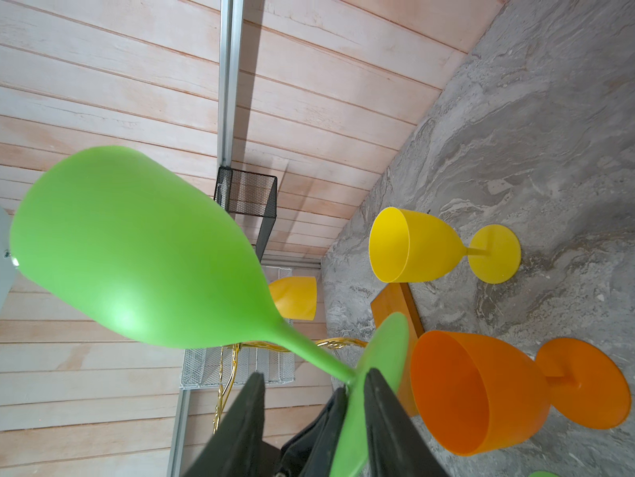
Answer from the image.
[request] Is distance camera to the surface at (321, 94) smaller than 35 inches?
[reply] Yes
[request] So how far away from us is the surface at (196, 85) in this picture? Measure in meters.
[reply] 0.492
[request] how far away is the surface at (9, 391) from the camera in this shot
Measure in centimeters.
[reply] 66.4
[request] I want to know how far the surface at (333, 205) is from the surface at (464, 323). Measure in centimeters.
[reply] 48.6
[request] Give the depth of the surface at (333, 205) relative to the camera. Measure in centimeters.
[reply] 80.5
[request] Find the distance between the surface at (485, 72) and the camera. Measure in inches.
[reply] 15.8
